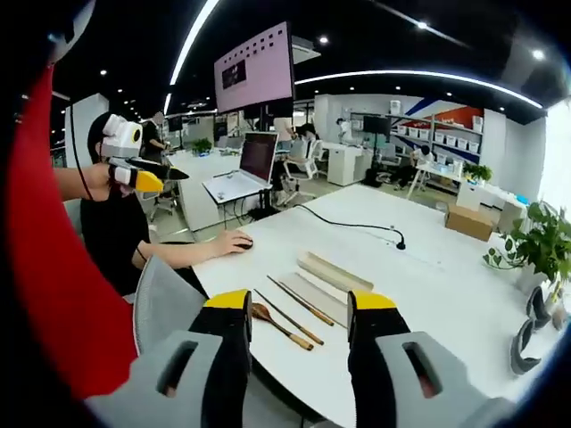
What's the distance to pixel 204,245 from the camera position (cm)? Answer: I'd say 56.3 cm.
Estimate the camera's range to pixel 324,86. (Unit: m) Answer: That's 5.261 m.
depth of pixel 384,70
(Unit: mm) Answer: It's 3127 mm away.
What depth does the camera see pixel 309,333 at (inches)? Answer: The depth is 13.3 in.
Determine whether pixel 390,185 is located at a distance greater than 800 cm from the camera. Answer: no
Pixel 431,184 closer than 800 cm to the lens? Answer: yes
